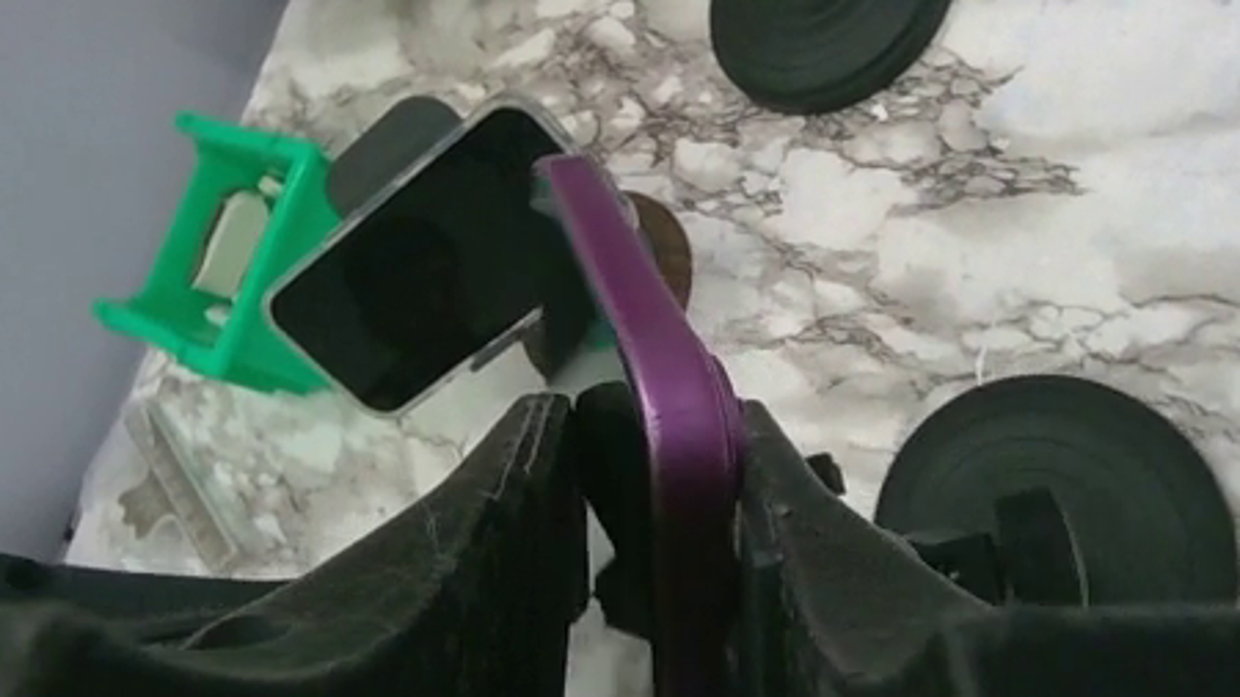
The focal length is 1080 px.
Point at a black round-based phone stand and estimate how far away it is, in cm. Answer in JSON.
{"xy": [1133, 489], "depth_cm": 33.3}
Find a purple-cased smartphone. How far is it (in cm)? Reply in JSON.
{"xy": [693, 414], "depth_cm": 12.0}
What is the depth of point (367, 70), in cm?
64.5
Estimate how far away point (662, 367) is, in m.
0.123
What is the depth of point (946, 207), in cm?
41.1
